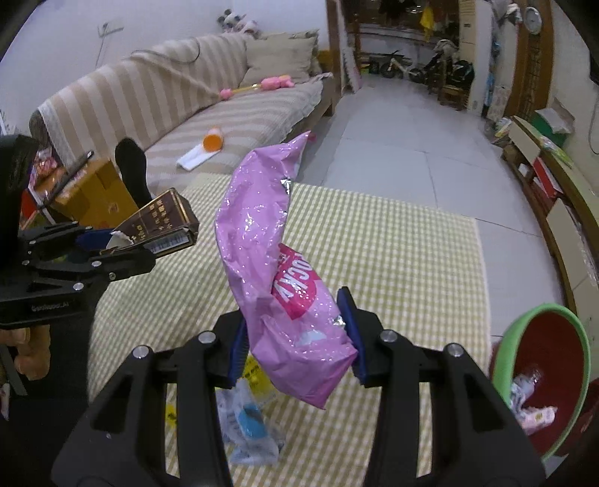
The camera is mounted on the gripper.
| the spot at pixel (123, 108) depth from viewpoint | 24.1 inches |
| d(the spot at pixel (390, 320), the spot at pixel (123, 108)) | 42.3 inches |
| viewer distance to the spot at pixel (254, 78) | 48.6 inches |
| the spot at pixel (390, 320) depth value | 8.8 inches |
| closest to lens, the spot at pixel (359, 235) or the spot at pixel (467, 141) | The spot at pixel (359, 235) |
